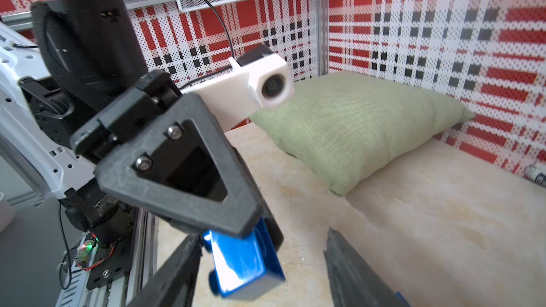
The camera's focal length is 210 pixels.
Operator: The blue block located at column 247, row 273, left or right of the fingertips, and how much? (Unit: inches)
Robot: 0.2 inches left
